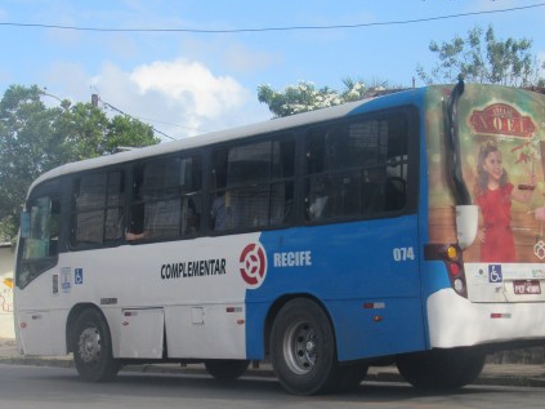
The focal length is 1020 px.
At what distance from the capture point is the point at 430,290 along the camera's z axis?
1065 centimetres

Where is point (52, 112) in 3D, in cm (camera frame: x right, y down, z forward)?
(-979, -406, 4603)

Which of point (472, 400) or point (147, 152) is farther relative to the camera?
point (147, 152)

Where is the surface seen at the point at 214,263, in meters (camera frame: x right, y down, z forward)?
(-0.76, 0.78, 13.46)

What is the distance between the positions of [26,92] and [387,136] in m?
39.2

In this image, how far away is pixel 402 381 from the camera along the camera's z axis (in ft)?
49.3

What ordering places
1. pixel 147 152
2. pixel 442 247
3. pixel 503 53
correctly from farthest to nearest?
pixel 503 53 > pixel 147 152 > pixel 442 247

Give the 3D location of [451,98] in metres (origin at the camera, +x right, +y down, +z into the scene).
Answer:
(1.94, -1.14, 11.04)

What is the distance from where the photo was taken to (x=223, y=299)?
13333 millimetres

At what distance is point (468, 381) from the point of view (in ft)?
43.0

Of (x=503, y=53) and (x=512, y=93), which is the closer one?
(x=512, y=93)

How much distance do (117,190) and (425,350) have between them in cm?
633

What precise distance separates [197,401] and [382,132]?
4083mm

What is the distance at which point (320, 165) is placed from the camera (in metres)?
12.0

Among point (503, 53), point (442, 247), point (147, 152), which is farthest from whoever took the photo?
point (503, 53)

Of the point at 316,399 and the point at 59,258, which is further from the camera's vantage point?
the point at 59,258

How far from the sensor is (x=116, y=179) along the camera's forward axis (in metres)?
15.4

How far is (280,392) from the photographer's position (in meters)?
13.4

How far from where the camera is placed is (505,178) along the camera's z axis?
37.0 feet

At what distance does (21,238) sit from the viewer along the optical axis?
1760cm

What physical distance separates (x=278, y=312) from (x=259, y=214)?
1255 millimetres

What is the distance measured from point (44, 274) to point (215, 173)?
4.66m

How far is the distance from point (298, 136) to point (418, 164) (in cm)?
196
